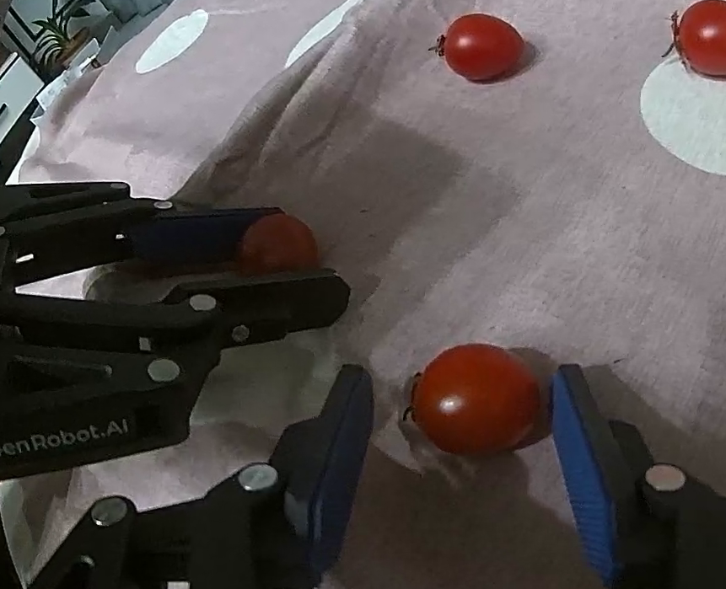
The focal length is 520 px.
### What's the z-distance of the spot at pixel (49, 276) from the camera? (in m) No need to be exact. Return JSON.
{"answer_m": 0.15}

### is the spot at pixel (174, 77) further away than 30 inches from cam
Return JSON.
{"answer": false}

